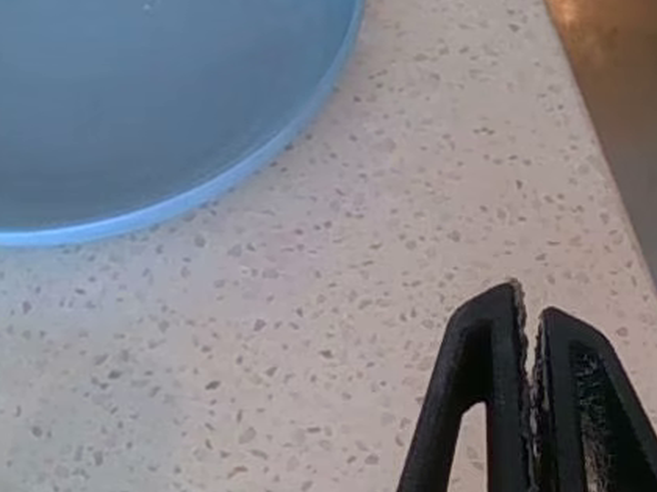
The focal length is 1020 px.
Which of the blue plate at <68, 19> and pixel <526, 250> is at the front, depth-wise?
Pixel <526, 250>
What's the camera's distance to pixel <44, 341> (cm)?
Roughly 33.0 centimetres
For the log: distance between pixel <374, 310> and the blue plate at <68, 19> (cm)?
Roughly 17.6 centimetres
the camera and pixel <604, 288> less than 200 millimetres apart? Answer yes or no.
No
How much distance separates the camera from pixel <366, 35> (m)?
Roughly 0.389 metres
